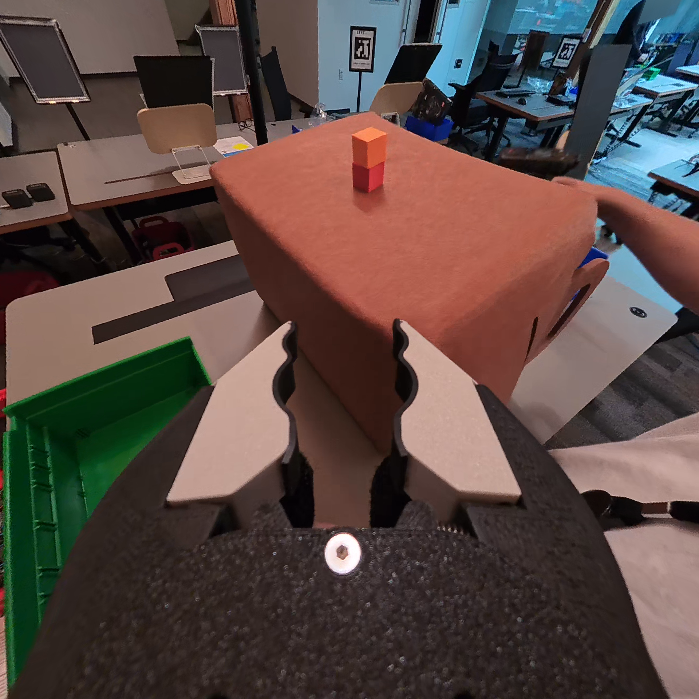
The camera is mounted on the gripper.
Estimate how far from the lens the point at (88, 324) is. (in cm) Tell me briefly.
54.9cm or so.

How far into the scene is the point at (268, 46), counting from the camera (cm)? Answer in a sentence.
That's 480.0cm.

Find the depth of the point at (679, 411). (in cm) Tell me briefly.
174.7cm or so.

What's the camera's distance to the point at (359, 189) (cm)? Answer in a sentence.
Its depth is about 32.9cm.

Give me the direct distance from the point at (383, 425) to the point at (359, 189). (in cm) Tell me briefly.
Looks like 26.9cm.

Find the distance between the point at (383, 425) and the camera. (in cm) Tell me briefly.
Around 33.9cm.

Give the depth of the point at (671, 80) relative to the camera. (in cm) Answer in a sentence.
That's 406.8cm.

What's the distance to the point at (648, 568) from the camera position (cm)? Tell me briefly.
Depth: 22.5cm.

